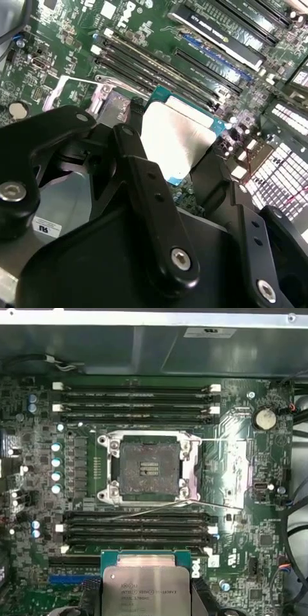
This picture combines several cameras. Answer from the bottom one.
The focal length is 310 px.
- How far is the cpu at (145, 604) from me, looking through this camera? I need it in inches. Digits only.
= 5.8
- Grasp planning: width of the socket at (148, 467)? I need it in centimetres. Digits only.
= 8.6
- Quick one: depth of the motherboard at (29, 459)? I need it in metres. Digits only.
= 0.302
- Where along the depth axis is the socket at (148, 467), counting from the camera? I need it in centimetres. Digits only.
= 30.2
